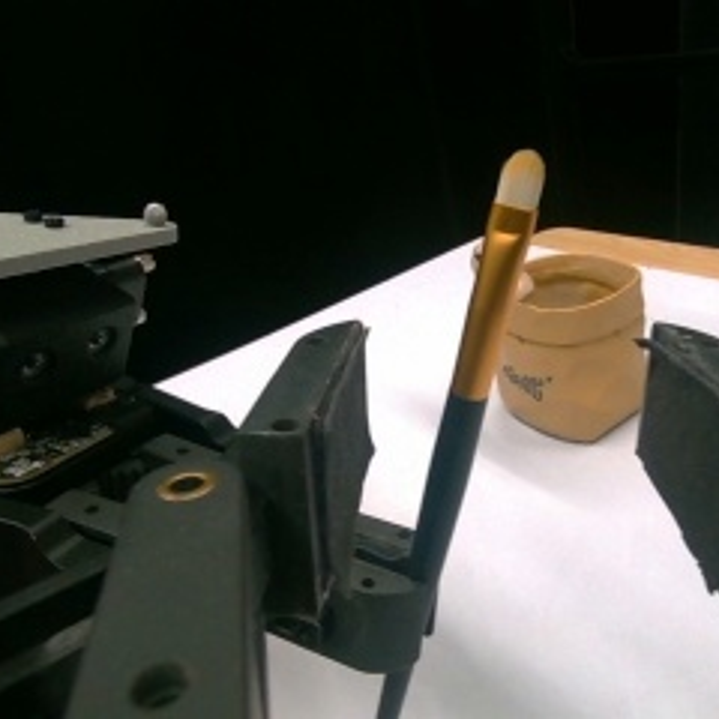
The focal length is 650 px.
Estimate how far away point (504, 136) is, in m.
1.47
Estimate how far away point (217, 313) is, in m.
1.09
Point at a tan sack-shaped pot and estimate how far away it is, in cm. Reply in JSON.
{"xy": [573, 366], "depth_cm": 31.4}
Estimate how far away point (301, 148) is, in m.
1.15
